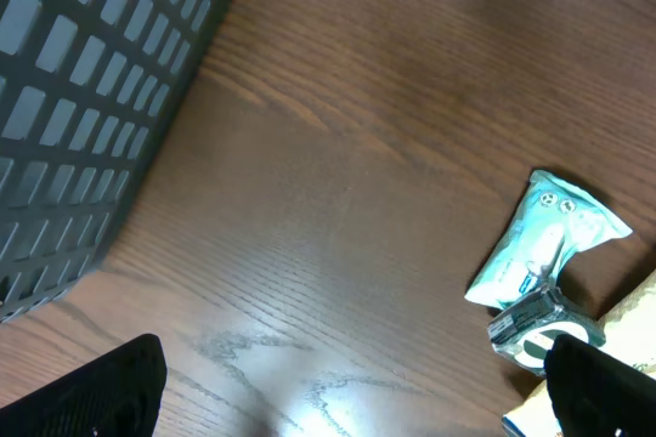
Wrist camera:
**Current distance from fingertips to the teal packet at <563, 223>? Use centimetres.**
about 27.5 cm

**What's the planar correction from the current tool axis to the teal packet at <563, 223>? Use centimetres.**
right by 16.8 cm / down by 6.7 cm

